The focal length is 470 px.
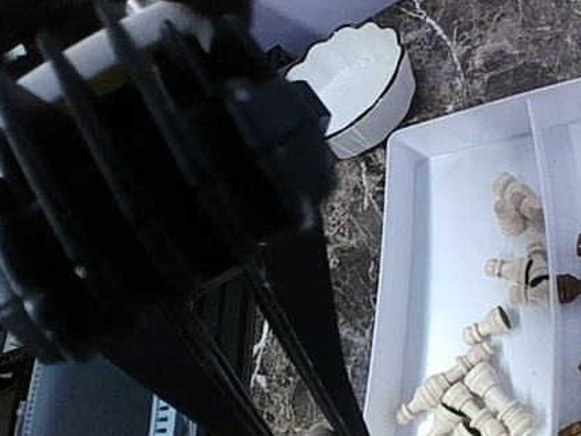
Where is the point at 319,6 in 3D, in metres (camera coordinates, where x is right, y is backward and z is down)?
(0.036, -0.519, -0.254)

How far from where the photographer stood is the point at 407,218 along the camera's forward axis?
0.31 m

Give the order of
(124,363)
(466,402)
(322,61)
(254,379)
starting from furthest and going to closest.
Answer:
1. (322,61)
2. (254,379)
3. (466,402)
4. (124,363)

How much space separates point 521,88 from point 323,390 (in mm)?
292

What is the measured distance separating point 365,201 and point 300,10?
29.7 centimetres

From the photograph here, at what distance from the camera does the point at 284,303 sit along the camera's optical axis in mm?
110

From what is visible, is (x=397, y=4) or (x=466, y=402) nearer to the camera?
(x=466, y=402)

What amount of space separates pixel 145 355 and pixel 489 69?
13.47 inches

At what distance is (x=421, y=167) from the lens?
13.19 inches

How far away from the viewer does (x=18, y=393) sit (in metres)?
0.67

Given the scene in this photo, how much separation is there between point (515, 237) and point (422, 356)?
93 mm

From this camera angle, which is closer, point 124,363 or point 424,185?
point 124,363

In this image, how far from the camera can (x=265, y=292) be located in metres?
0.11

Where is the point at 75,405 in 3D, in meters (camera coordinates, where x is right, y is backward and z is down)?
(-0.273, -0.512, 0.234)

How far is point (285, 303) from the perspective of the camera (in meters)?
0.11

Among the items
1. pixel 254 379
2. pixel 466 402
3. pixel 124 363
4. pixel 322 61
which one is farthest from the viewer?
pixel 322 61

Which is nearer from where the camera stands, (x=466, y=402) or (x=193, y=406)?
(x=193, y=406)

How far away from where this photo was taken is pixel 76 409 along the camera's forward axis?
0.51m

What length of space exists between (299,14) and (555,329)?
46.6 cm

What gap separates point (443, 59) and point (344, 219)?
16.9 cm

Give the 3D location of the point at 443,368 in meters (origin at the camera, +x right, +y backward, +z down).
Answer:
(0.091, -0.255, 0.087)

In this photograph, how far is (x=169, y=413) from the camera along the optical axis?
15.48 inches

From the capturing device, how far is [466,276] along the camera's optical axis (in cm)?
27.5
